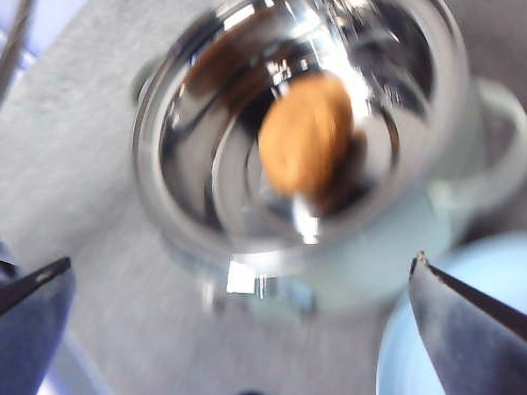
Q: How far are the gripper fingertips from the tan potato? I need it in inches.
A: 8.8
